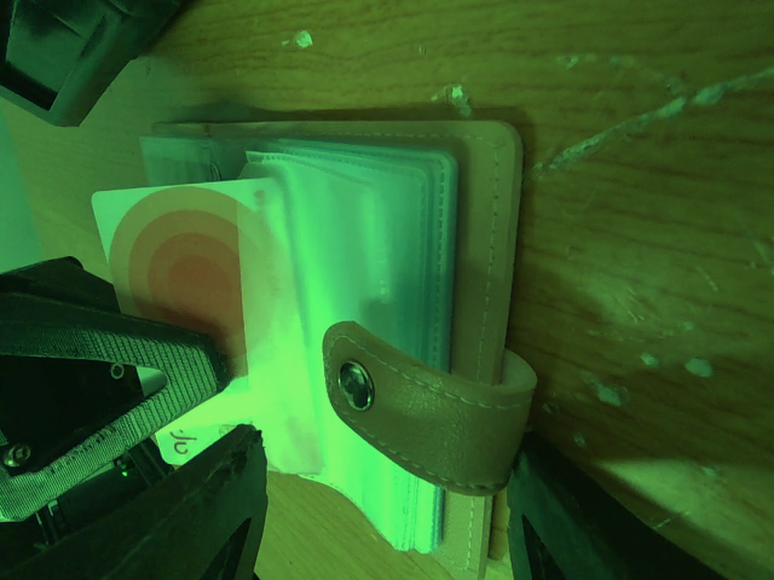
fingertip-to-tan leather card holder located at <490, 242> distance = 4.6 centimeters
